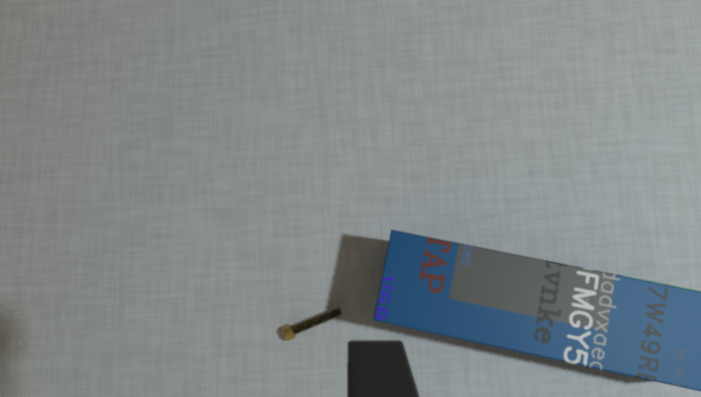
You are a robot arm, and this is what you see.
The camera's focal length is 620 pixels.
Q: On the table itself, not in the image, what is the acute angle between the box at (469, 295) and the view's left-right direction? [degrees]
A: 12°
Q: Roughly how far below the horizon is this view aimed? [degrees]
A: 79°
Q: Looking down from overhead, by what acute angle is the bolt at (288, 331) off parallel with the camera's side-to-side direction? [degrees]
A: 22°
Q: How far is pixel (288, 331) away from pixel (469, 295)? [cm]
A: 12.2 cm
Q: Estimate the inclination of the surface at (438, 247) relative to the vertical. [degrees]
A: 90°
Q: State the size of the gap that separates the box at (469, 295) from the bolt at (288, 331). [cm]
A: 2.2 cm
